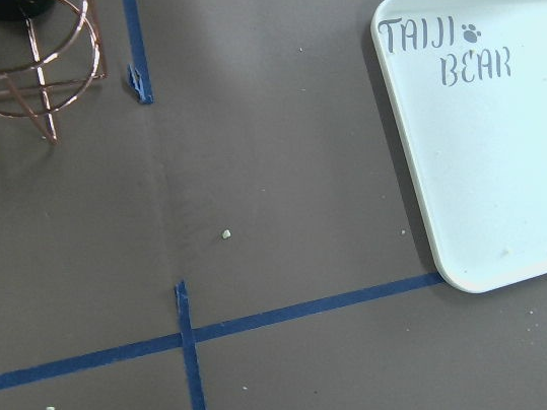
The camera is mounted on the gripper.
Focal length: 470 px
For this image, determine the depth of the point at (x=290, y=356). Give it in cm. Number only.
34.7
For this image, determine the depth of the point at (x=203, y=343). Give it in cm. Number only.
33.3
For this image, determine the depth of the point at (x=101, y=273). Give it in cm. Number only.
32.4
For this image, determine the depth of the point at (x=363, y=242). Give it in cm. Number only.
37.9
For this image, determine the depth of the point at (x=56, y=404). Give it in cm. Number only.
30.3
For this image, determine the depth of the point at (x=510, y=209). Give it in cm. Number only.
42.0
Q: distance between the point at (x=101, y=273) and the point at (x=510, y=209) in cm? Number only.
34.4
